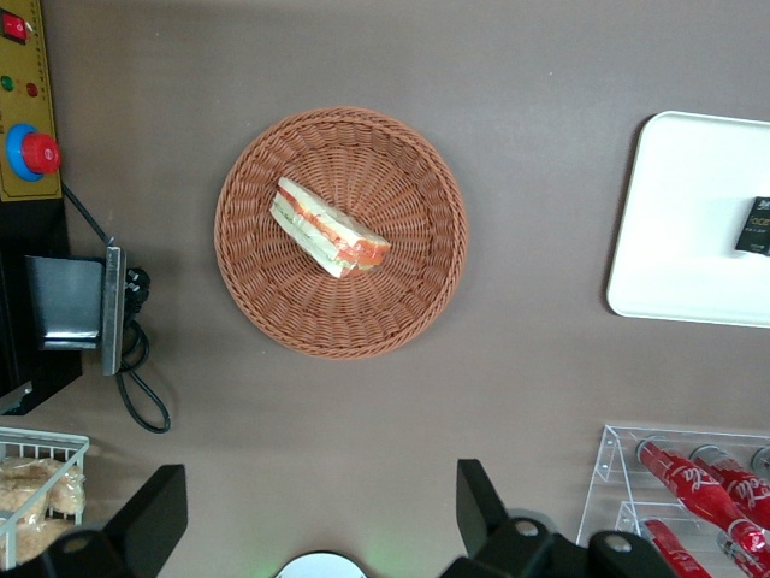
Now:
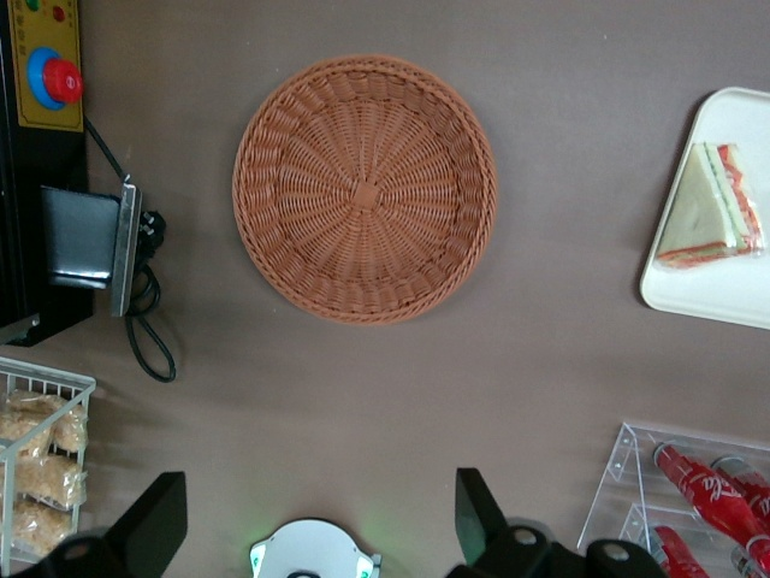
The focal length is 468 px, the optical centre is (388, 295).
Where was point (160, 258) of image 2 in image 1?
[147, 312]
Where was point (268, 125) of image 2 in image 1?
[245, 178]
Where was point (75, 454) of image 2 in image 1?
[72, 516]
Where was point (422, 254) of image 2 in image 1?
[402, 286]
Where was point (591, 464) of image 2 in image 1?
[580, 467]
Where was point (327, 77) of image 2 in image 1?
[298, 130]
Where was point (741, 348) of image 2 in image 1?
[704, 344]
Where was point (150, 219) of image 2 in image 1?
[135, 276]
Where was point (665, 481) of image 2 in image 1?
[650, 475]
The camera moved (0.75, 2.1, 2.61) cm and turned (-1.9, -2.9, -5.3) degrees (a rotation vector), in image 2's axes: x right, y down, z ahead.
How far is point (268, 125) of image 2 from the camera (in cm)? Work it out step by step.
Same point in image 1: (245, 178)
Lens distortion: small
With the camera's turn undone = (245, 178) rotated by (1.9, 2.9, 5.3) degrees = (281, 151)
Parallax in y = 151 − 125 = 26 px
Pixels from centre = 151 − 295 = -144 px
Depth = (focal length × move down − pixels from centre × move ahead) ÷ parallax = (468 × 2.1 − (-144) × 2.61) ÷ 26 = (982.8 − (-375.84)) ÷ 26 = 1358.64 ÷ 26 = 52.3 cm
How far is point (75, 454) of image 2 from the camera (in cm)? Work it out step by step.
Same point in image 1: (72, 516)
Lens distortion: small
With the camera's turn undone = (72, 516) rotated by (1.9, 2.9, 5.3) degrees = (92, 463)
Parallax in x = 92 − 75 = 17 px
Pixels from centre = 92 − 388 = -296 px
Depth = (focal length × move right − pixels from centre × move ahead) ÷ parallax = (468 × 0.75 − (-296) × 2.61) ÷ 17 = (351 − (-772.56)) ÷ 17 = 1123.56 ÷ 17 = 66.1 cm
